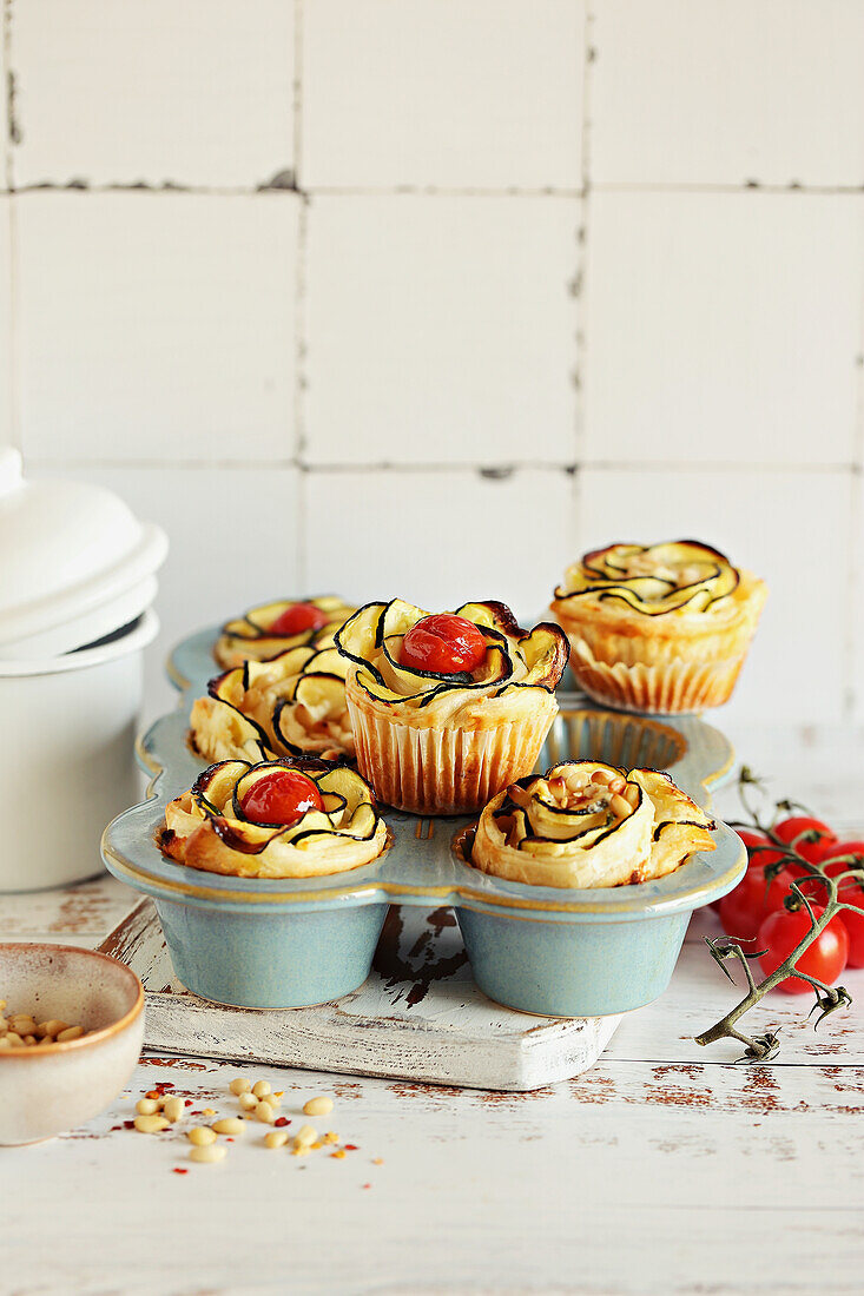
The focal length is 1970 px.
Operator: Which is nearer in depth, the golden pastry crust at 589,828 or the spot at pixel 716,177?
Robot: golden pastry crust at 589,828
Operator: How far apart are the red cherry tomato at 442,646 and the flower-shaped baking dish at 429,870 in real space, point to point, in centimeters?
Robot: 7
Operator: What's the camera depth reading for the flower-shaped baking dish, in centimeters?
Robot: 59
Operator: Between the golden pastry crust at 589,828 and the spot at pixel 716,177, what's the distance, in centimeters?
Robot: 38
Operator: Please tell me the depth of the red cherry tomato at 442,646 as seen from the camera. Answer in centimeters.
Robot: 61
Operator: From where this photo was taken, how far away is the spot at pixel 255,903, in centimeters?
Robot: 56
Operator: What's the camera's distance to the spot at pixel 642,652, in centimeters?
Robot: 71
